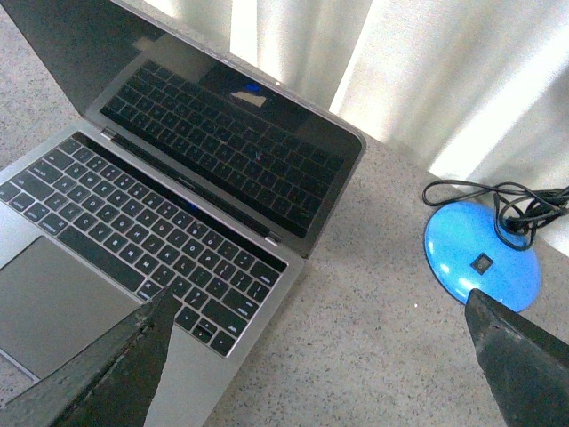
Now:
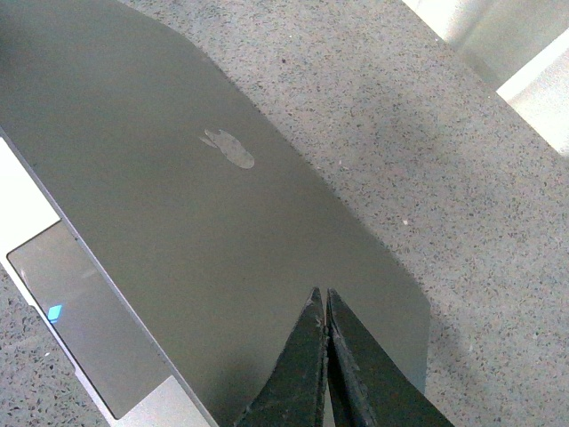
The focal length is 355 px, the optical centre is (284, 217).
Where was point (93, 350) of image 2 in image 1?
[50, 361]
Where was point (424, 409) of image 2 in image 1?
on the gripper
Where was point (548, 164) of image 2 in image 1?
[373, 150]
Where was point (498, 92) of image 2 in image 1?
[328, 110]
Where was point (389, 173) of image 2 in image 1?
hidden
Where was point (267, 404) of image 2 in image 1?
on the gripper
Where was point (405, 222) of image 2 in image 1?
hidden
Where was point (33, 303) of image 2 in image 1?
out of view
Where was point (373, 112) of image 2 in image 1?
hidden
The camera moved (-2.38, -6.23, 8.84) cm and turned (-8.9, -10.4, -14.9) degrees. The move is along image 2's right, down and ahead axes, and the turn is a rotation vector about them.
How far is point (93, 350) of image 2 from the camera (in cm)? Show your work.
In image 1: (50, 361)
Lens distortion: small
Without the rotation = (50, 361) rotated by (8.9, 10.4, 14.9) degrees = (121, 242)
Shift in y = 242 - 350 = -108 px
Pixels from centre = 242 - 217 = 25 px
Depth = (focal length × move down - pixels from centre × move ahead) / shift = (355 × (-6.23) - 25 × 8.84) / (-108) = (-2211.65 - 221) / (-108) = -2432.65 / (-108) = 22.5 cm
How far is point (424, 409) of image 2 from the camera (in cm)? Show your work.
In image 1: it moves with the camera, so can't triangulate
Depth by eye ≈ 6.0 cm
